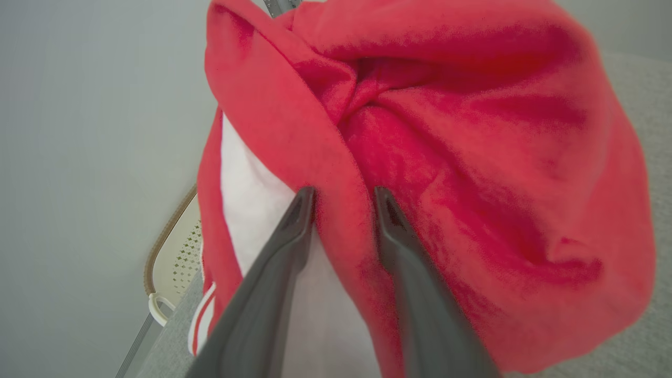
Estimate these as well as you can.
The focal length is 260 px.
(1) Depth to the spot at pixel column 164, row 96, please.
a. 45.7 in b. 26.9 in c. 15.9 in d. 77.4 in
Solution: c
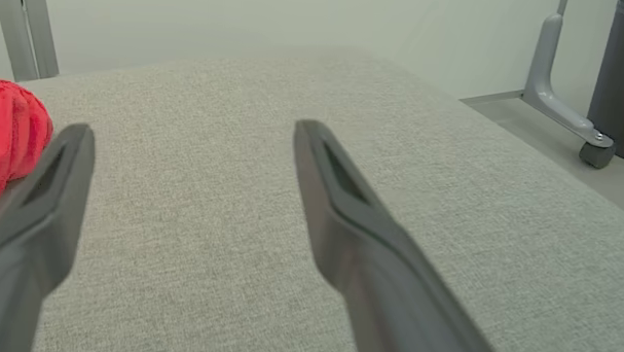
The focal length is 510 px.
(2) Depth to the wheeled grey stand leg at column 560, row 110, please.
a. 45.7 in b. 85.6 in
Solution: a
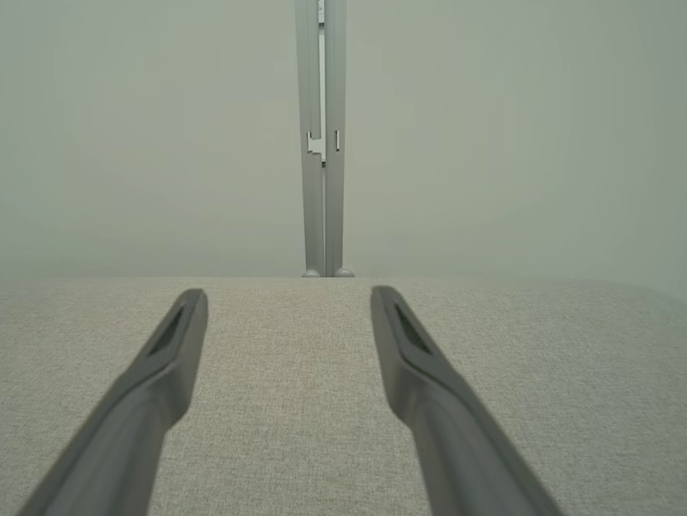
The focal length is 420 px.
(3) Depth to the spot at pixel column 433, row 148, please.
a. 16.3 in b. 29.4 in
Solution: b
